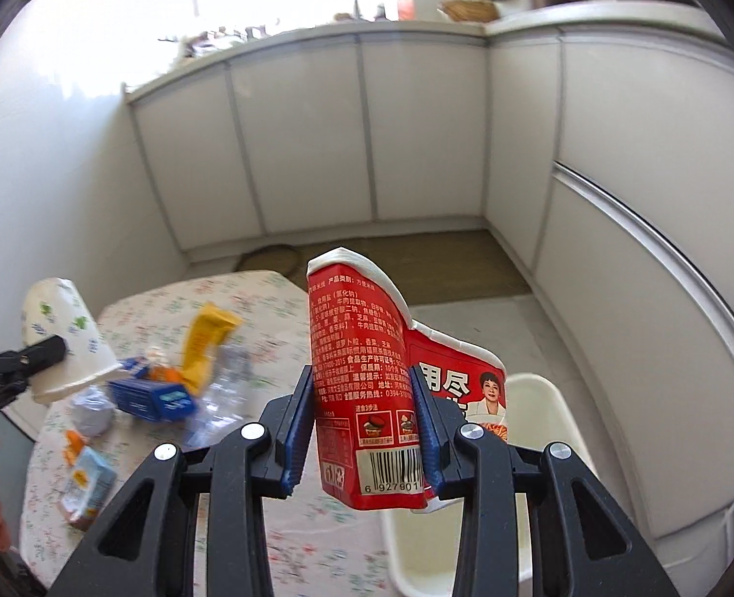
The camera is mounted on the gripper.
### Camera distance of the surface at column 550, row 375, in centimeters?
59.5 cm

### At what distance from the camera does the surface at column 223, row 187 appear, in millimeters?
903 mm

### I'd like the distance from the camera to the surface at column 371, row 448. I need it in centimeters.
7.9 cm

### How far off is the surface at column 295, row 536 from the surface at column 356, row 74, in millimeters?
1010 mm

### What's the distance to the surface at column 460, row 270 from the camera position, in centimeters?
91.8 cm

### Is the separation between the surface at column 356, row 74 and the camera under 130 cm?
yes

